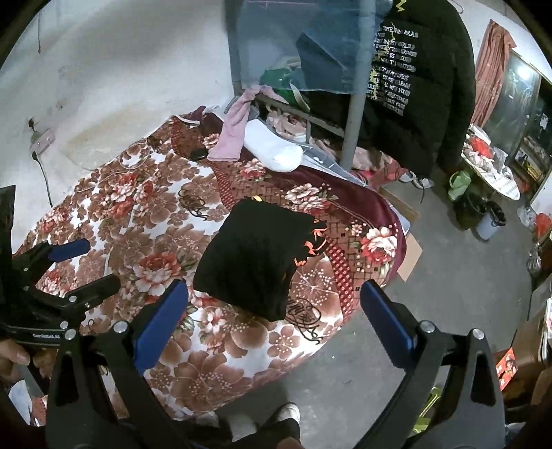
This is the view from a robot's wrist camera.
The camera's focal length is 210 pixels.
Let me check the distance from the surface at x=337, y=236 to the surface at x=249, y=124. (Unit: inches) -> approx 28.0 inches
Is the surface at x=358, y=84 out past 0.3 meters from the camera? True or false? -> True.
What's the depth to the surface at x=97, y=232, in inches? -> 28.1 inches, roughly.
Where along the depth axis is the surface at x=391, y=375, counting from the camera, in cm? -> 75.7 centimeters or so.
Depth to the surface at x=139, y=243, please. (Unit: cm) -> It's roughly 67.7 centimeters from the lens.
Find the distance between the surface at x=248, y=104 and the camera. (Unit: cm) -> The camera is 97.6 centimeters from the surface at x=248, y=104.
